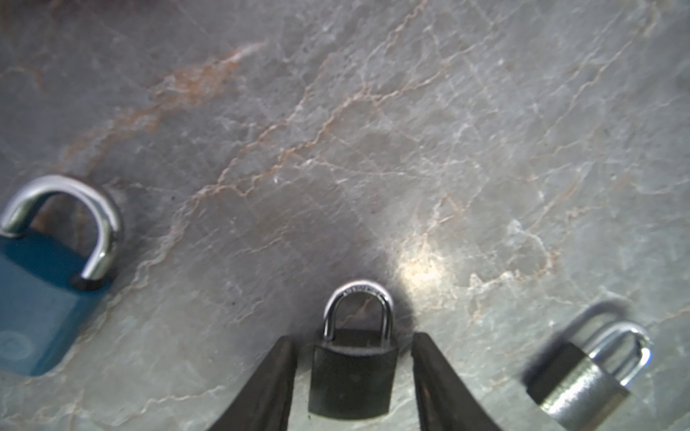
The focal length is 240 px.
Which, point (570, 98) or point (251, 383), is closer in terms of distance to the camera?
point (251, 383)

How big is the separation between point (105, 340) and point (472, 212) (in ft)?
0.484

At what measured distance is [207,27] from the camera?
76 millimetres

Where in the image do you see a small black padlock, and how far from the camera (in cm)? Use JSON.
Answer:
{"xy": [352, 373], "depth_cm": 8.5}

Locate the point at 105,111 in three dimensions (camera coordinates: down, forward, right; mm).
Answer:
(-31, 79, -79)

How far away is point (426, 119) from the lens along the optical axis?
0.086 metres

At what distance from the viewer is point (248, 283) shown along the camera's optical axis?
92mm

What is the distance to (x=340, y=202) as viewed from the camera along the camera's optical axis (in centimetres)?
8.9

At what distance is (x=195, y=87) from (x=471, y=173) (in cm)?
10.0

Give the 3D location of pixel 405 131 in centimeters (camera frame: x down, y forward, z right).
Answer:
(-2.7, 8.6, 2.0)

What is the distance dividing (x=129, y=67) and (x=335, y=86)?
2.58 inches

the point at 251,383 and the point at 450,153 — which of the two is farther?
the point at 450,153

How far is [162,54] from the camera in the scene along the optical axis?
0.252 ft

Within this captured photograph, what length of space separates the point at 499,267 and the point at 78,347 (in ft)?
0.545

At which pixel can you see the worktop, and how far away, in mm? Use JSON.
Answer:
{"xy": [335, 130], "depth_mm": 85}

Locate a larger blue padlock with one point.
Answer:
(41, 299)

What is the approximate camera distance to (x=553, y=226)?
0.317 feet

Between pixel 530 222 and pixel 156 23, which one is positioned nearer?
pixel 156 23

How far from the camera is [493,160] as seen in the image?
90mm

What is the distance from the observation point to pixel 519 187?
0.305 ft
